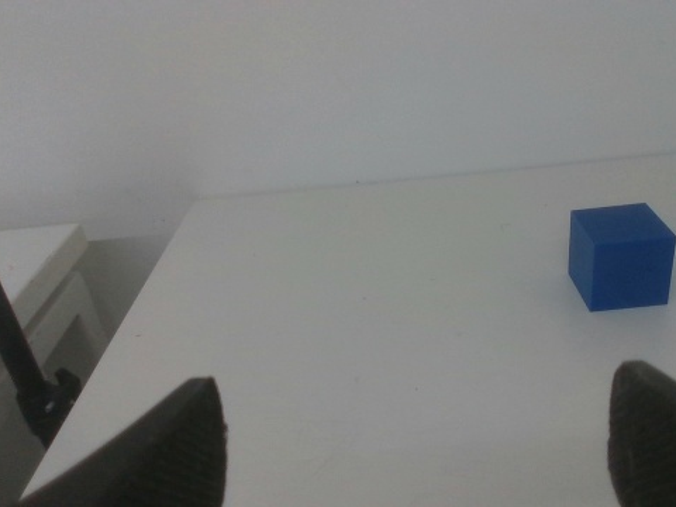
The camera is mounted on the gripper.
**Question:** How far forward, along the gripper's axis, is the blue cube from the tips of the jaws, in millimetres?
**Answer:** 256 millimetres

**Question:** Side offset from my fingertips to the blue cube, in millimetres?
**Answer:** 128 millimetres to the right

